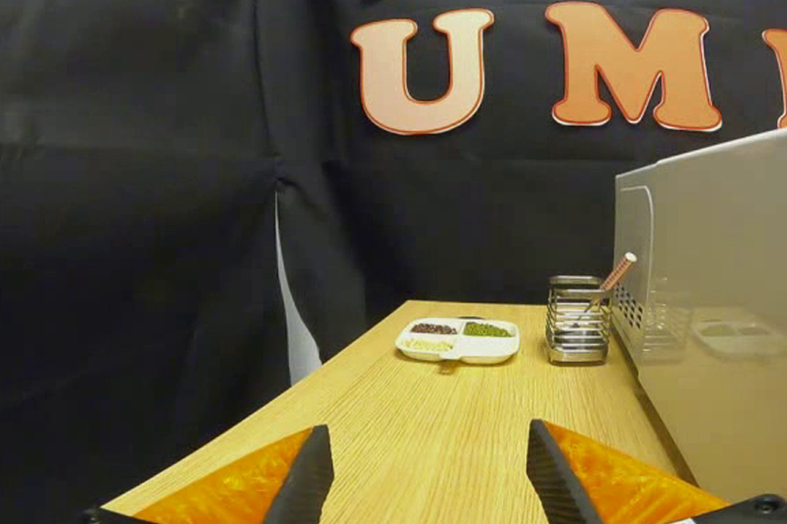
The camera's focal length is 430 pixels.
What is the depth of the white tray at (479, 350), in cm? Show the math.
Physical size ≈ 16.5 cm
Edge pixels: (396, 341), (520, 341)
Size in the image = 520 − 396 = 124 px
Distance = focal length × physical size ÷ size in the image = 430 × 16.5 ÷ 124 = 57.2 cm
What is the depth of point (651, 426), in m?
0.313
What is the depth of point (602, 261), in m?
0.851
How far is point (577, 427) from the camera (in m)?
0.331
